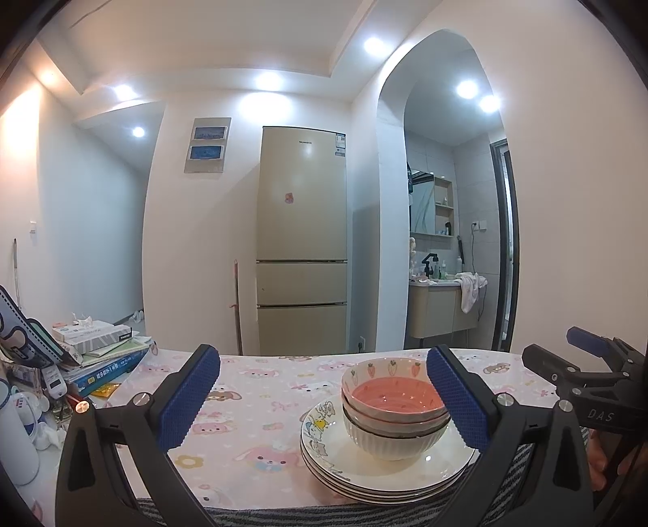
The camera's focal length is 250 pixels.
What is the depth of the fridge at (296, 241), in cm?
142.5
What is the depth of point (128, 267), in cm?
294.0
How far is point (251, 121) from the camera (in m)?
1.723
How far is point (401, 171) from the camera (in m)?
1.613
